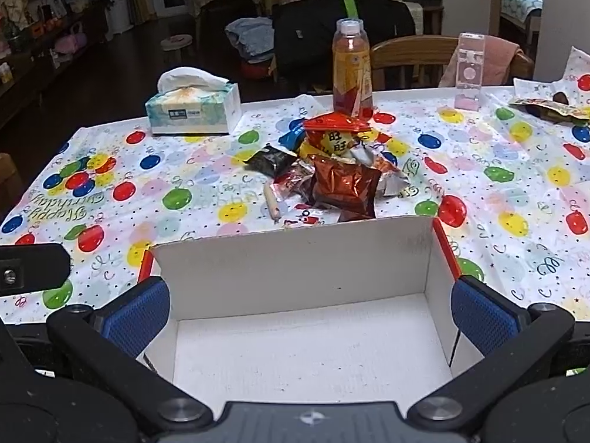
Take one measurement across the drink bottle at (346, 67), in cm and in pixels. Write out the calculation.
Real size ≈ 6.4 cm
Opposite edges: (332, 68), (370, 66)
Size in pixels = √((370 - 332)² + (68 - 66)²) = 38 px
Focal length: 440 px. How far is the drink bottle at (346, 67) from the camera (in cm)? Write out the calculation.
Distance = focal length × real size / size in pixels = 440 × 6.4 / 38 = 74.1 cm
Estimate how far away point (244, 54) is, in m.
2.83
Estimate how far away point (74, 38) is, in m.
3.51
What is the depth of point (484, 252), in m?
0.49
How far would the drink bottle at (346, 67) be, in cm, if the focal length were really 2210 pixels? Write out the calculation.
Distance = focal length × real size / size in pixels = 2210 × 6.4 / 38 = 372.2 cm
